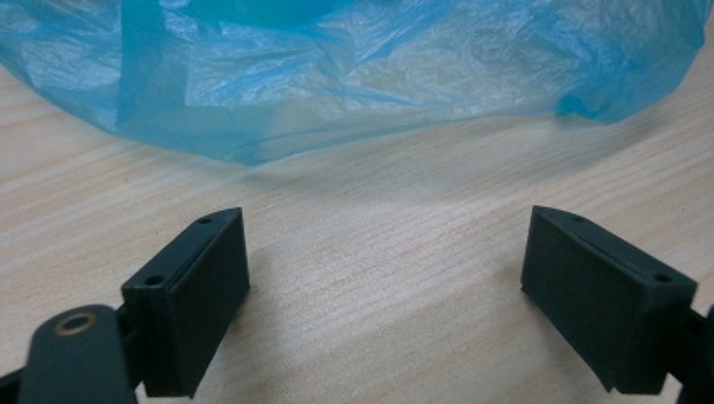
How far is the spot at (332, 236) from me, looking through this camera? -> The camera is 4.4 in from the spot at (332, 236).
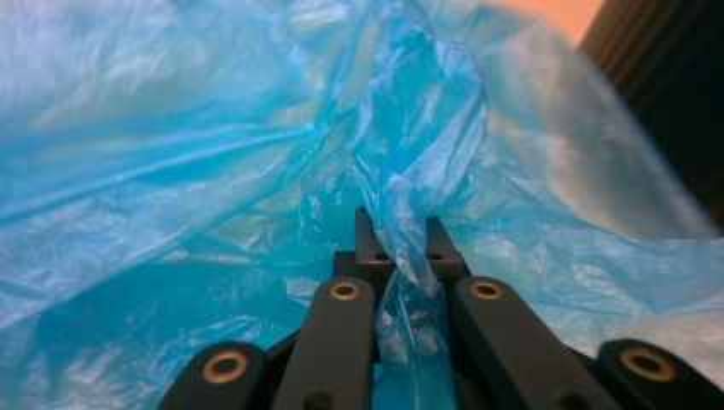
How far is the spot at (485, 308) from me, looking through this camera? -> The camera is 2.6 in from the spot at (485, 308).
